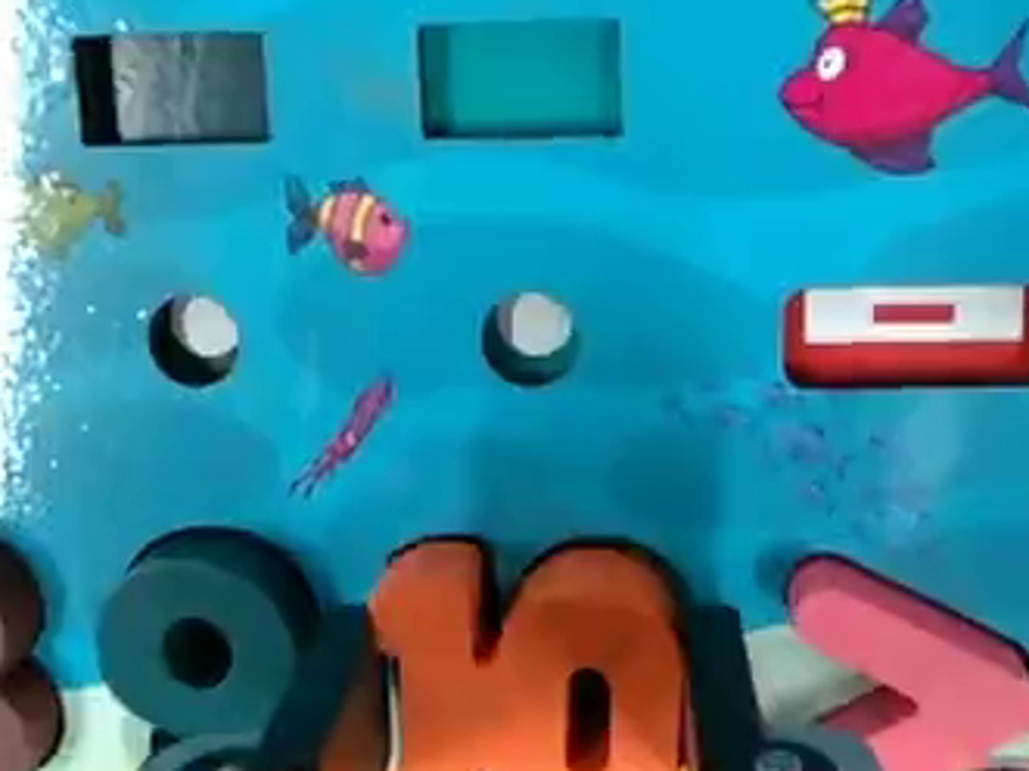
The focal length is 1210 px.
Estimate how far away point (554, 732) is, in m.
0.148
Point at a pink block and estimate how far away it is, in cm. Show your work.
Pixel: (952, 701)
Edges: (868, 741), (936, 605)
Apparent size = √((936 - 868)² + (741 - 605)²) = 152 px
Physical size ≈ 2.0 cm
Depth = focal length × physical size / apparent size = 1210 × 2.0 / 152 = 15.9 cm
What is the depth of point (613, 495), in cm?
15.5
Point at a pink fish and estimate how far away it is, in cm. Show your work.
Pixel: (365, 231)
Edges: (291, 223), (406, 229)
Apparent size = √((406 - 291)² + (229 - 223)²) = 115 px
Physical size ≈ 1.5 cm
Depth = focal length × physical size / apparent size = 1210 × 1.5 / 115 = 15.8 cm
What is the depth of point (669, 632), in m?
0.146
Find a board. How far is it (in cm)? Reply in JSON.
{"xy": [88, 278], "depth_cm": 15.5}
